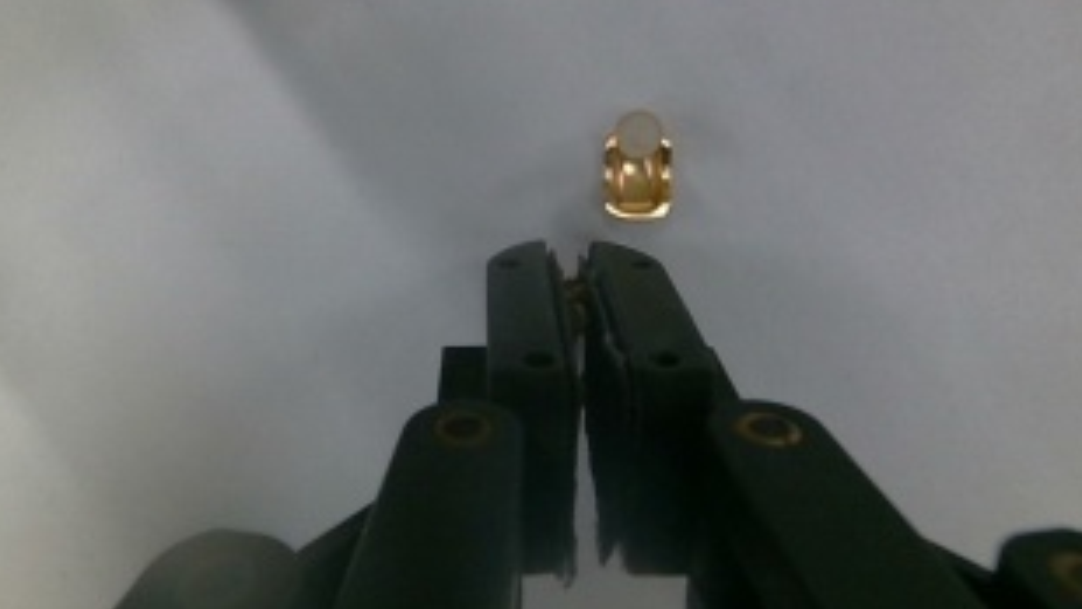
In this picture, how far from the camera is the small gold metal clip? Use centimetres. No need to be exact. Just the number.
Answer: 11
